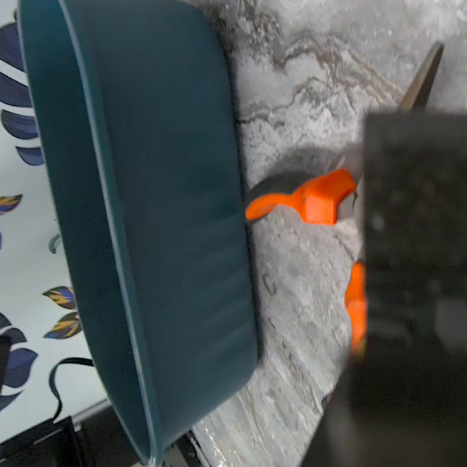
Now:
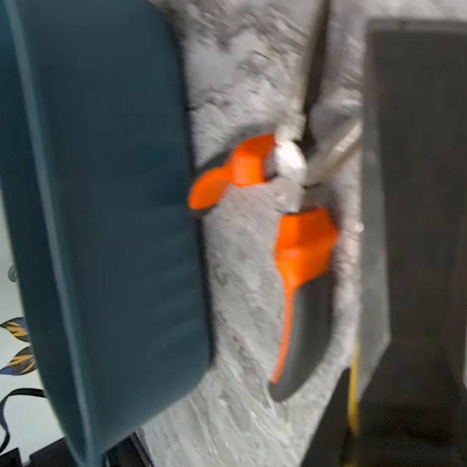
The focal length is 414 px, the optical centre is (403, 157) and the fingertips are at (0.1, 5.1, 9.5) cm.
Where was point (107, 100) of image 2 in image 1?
[160, 118]
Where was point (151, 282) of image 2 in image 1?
[204, 293]
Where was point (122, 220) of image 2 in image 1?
[179, 235]
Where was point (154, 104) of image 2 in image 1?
[208, 121]
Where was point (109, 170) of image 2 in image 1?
[163, 187]
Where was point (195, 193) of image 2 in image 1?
[251, 210]
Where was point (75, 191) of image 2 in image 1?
[136, 211]
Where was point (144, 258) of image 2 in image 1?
[197, 271]
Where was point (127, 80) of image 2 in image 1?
[178, 97]
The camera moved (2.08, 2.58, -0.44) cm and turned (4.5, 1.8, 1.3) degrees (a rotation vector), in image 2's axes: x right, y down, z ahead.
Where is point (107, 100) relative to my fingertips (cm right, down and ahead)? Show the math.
Same point in image 1: (160, 118)
Lens distortion: small
Corrected for the turn = (160, 118) rotated by (-4.5, -1.8, -1.3) degrees = (143, 156)
Shift in y = 156 - 100 = 56 px
Pixels from centre = 156 - 157 = -1 px
Depth = (focal length · move down - pixels from centre · move ahead) / shift = (414 · 2.58 - (-1) · (-0.44)) / 56 = (1068.12 - 0.44) / 56 = 1067.68 / 56 = 19.1 cm
Right of the camera ≈ -13.6 cm
Down from the camera ≈ -2.4 cm
From the fingertips = (right, down, depth) - fingertips = (-13.6, -2.4, 19.1) - (0.1, 5.1, 9.5) = (-13.7, -7.5, 9.6) cm
Between the fingers? no
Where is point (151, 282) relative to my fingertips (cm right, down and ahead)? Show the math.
Same point in image 1: (204, 293)
Lens distortion: small
Corrected for the turn = (204, 293) rotated by (-4.5, -1.8, -1.3) degrees = (185, 338)
Shift in y = 338 - 282 = 56 px
Pixels from centre = 338 - 157 = 181 px
Depth = (focal length · move down - pixels from centre · move ahead) / shift = (414 · 2.58 - 181 · (-0.44)) / 56 = (1068.12 - (-79.64)) / 56 = 1147.76 / 56 = 20.5 cm
Right of the camera ≈ -12.5 cm
Down from the camera ≈ 5.8 cm
From the fingertips = (right, down, depth) - fingertips = (-12.5, 5.8, 20.5) - (0.1, 5.1, 9.5) = (-12.6, 0.7, 11.0) cm
Between the fingers? no
